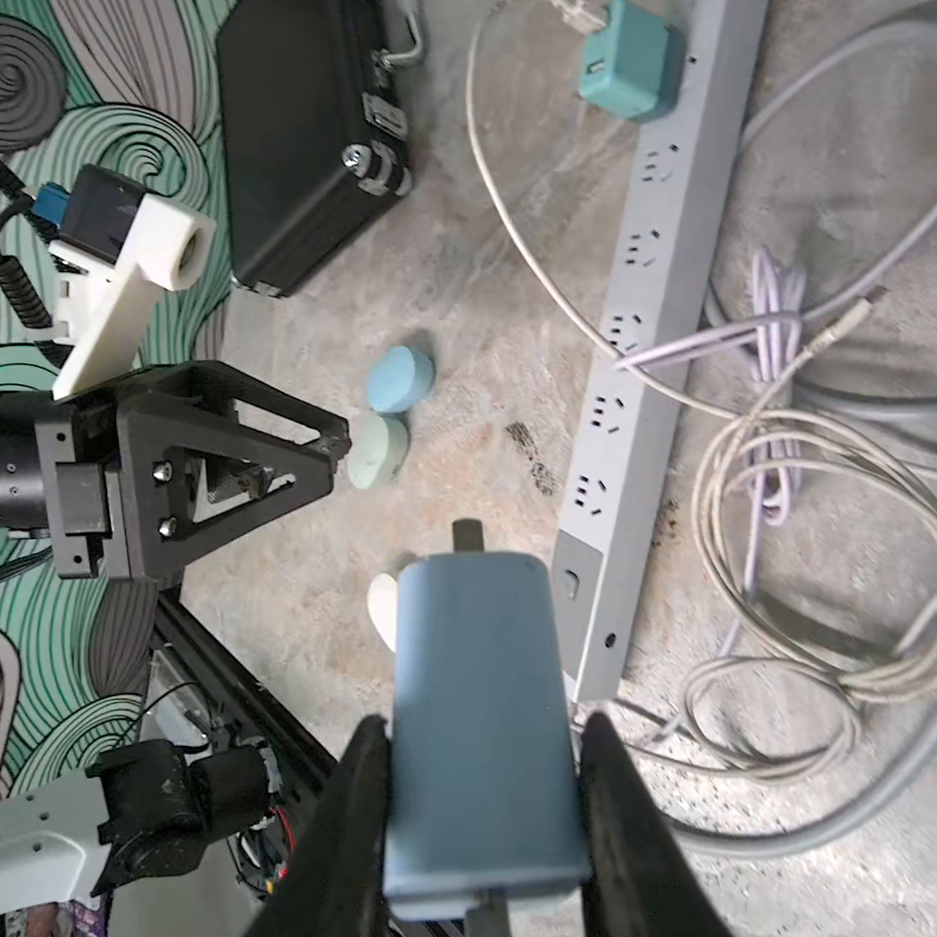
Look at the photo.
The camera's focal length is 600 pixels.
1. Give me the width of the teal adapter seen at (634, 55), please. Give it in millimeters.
54 mm
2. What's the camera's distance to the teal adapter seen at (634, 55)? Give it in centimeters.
29.8 cm
